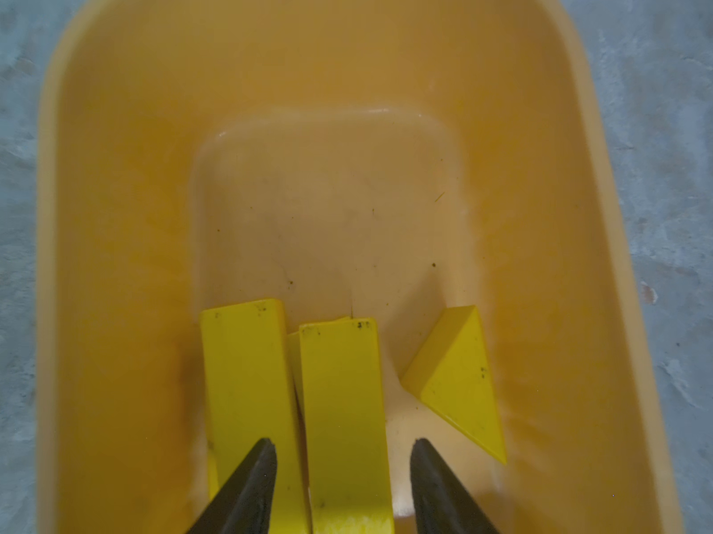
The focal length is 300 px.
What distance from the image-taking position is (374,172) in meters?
0.139

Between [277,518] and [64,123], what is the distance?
0.426 feet

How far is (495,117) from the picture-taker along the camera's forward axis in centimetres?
12.4

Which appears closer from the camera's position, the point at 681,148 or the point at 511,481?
the point at 511,481

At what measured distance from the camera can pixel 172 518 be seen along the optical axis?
0.345ft

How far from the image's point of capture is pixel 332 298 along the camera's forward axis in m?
0.132

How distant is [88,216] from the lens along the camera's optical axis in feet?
0.294

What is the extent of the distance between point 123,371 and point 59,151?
6.4cm

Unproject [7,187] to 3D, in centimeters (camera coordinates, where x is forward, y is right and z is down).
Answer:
(13.3, -16.2, -3.5)

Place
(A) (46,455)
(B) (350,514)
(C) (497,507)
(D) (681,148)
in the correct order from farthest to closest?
(D) (681,148)
(C) (497,507)
(B) (350,514)
(A) (46,455)

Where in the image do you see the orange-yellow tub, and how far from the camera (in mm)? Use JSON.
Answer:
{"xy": [68, 232], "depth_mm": 83}

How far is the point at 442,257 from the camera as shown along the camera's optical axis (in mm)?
137

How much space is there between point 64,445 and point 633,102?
0.848ft

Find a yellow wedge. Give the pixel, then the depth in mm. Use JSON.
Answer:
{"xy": [456, 388], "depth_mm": 114}

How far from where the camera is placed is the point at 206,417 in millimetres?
104

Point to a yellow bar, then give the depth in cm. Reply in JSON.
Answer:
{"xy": [341, 392], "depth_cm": 9.9}

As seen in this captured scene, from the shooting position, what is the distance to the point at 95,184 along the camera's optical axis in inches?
3.63

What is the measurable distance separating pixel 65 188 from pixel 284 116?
8.8cm

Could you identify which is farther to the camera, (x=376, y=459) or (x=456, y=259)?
(x=456, y=259)

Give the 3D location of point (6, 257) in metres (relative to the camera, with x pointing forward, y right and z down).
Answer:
(0.129, -0.159, -0.004)
